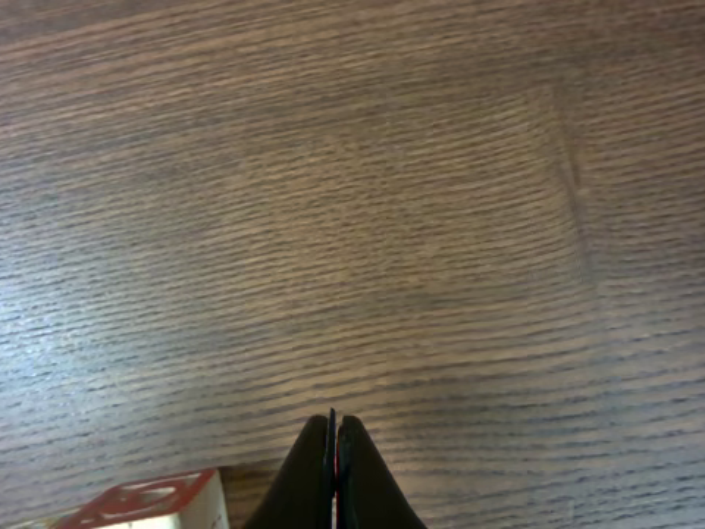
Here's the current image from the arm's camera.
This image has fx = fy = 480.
> Tell me the distance between the camera and the point at (x=648, y=354). [m]
0.126 m.
> Please report the distance between the lens and the point at (x=266, y=87). [m]
0.134 m.
> Depth estimate for the point at (x=87, y=105), please. [m]
0.134 m.
> From the point at (x=595, y=341), how far is the point at (x=266, y=87), in m?
0.113 m.
> Report the point-to-point distance between the point at (x=392, y=313) and the point at (x=648, y=354). [m]
0.067 m.
> Give the 3D distance separating the point at (x=495, y=465) and the point at (x=282, y=259). [m]
0.077 m.
